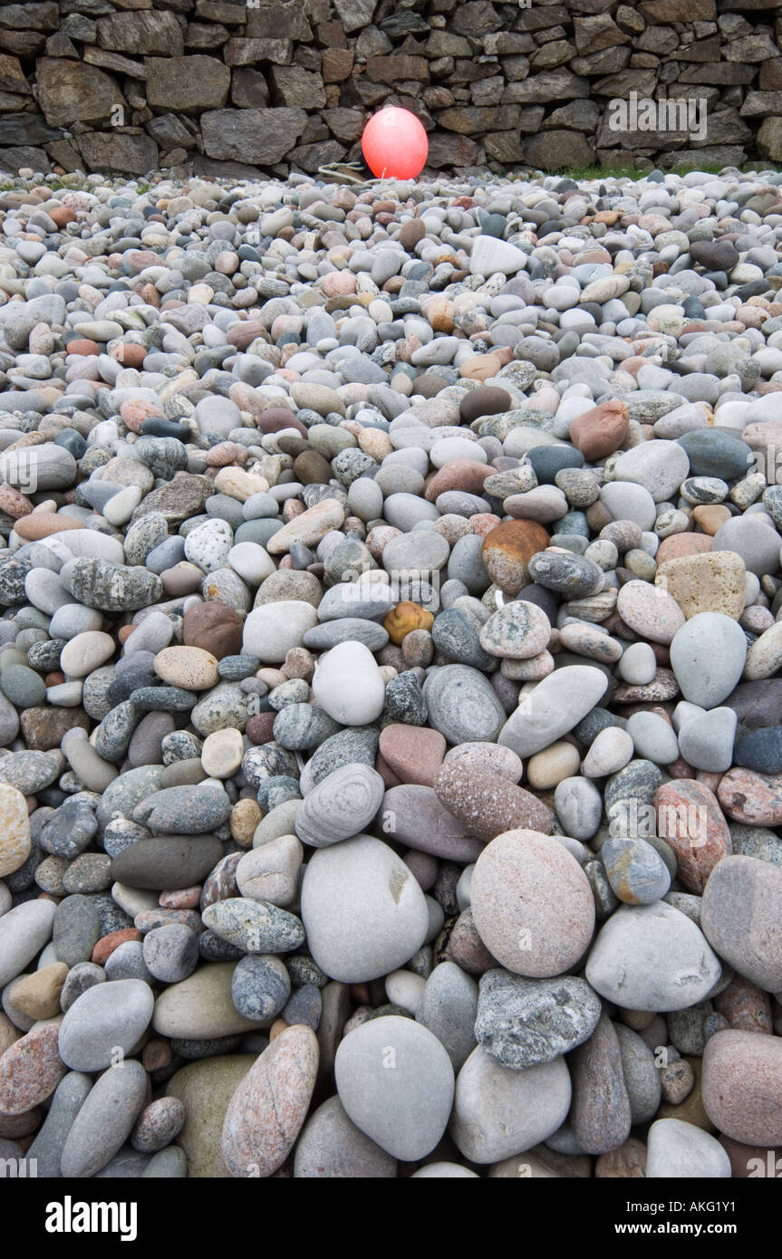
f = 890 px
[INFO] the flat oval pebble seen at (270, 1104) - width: 64 mm
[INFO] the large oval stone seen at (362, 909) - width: 118 mm
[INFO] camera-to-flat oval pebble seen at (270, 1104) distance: 773 mm
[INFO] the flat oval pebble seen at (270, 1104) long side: 141 mm
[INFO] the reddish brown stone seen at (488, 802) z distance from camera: 883 mm
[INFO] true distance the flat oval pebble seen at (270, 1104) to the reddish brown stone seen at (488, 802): 333 mm
